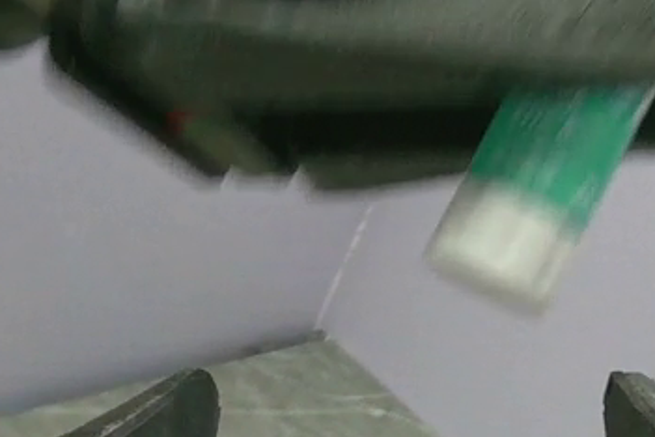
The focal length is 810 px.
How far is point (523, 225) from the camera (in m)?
0.107
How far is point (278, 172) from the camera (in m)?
0.142
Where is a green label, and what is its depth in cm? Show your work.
Pixel: (562, 133)
Opposite edges: (504, 102), (619, 163)
Size in the image = sqrt((619 - 504)^2 + (163 - 102)^2) = 130 px
True size: about 1.8 cm
Distance = focal length * true size / size in the image = 810 * 1.8 / 130 = 11.2 cm
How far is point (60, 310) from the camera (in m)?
0.733
